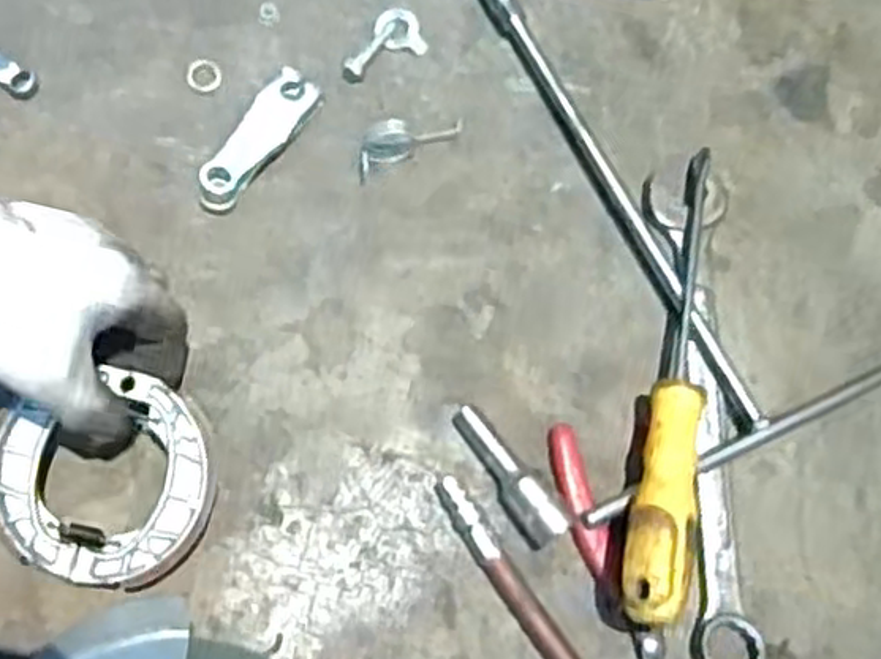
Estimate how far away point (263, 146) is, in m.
0.513
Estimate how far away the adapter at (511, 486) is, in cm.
48.4
